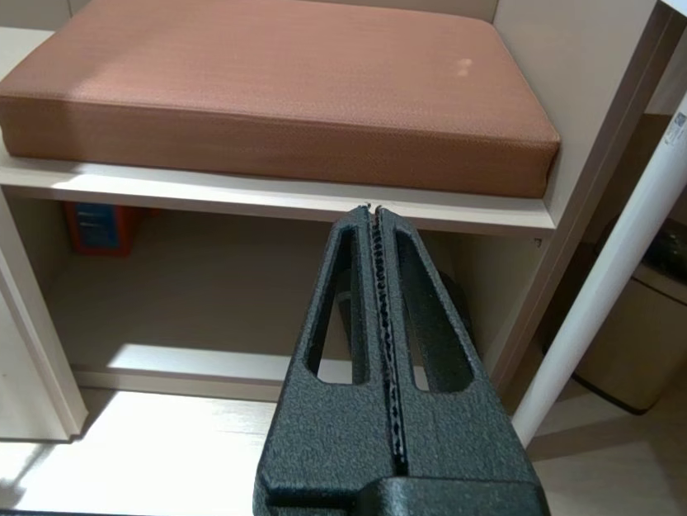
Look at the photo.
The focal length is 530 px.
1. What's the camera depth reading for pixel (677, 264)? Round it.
84 centimeters.
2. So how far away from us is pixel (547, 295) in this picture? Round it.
72 centimeters.
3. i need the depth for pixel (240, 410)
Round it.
90 centimeters.
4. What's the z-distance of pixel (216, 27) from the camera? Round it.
80 centimeters.
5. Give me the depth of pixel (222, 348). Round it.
92 centimeters.
